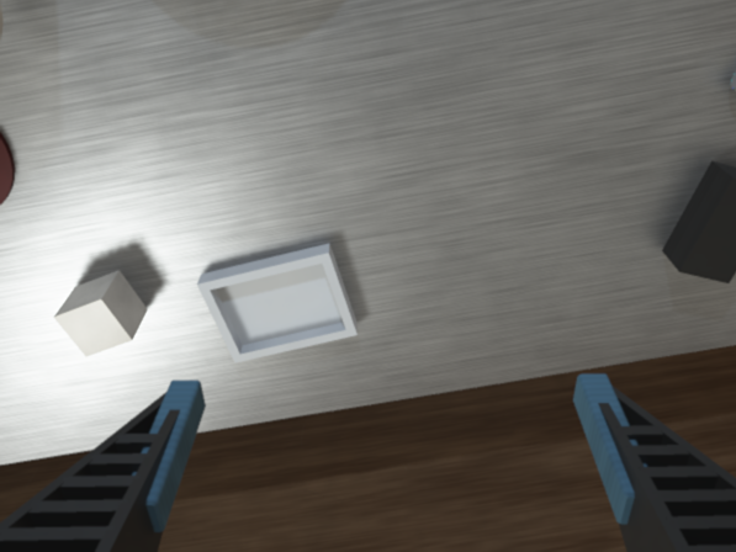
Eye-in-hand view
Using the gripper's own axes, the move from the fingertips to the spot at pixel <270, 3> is 65mm to the left, 32mm up and 282mm forward.
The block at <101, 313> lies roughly 340mm from the fingertips.
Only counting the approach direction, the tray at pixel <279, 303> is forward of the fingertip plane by 277mm.
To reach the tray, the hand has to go left.
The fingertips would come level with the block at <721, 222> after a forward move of 260mm.
